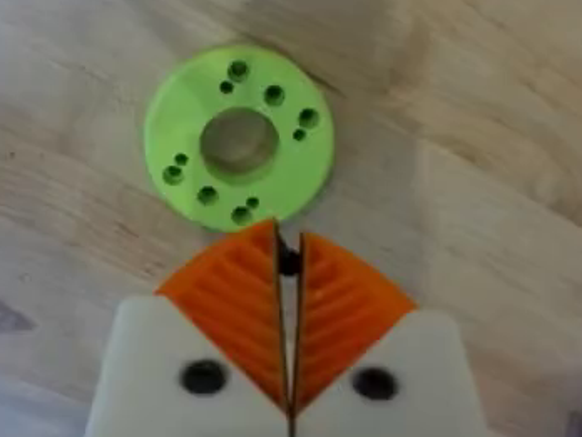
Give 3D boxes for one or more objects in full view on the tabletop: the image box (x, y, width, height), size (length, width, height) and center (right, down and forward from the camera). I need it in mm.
green plastic ring: [144, 45, 190, 186]; [86, 84, 19]; [-25, -39, 291] mm

